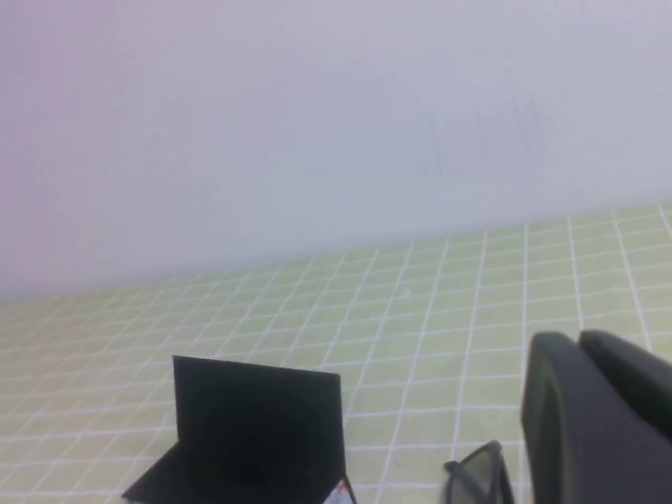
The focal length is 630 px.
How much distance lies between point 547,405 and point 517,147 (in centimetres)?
65.1

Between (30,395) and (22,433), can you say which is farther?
(30,395)

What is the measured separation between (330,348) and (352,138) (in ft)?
0.895

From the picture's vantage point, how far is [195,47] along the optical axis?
2.542ft

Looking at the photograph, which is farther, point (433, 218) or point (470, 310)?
point (433, 218)

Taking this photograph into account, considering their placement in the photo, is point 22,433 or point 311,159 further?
point 311,159

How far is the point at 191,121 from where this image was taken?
82.5 centimetres

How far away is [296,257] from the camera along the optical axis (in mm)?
875

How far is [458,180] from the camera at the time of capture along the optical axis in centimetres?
75.4

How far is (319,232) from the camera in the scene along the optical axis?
0.849m

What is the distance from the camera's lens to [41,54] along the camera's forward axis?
0.845 m

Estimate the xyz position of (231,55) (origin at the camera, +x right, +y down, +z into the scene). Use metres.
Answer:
(-0.122, -0.252, 0.766)

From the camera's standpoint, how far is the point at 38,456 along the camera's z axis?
63.6 cm

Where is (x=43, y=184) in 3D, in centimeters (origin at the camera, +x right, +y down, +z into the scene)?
(-42.8, -12.0, 94.7)

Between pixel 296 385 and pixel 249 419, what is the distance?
0.055 metres

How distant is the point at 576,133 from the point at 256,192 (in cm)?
39.9

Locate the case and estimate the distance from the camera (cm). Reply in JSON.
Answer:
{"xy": [257, 431], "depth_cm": 46.1}

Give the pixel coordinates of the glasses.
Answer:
(478,475)

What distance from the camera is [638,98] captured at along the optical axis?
2.143 ft
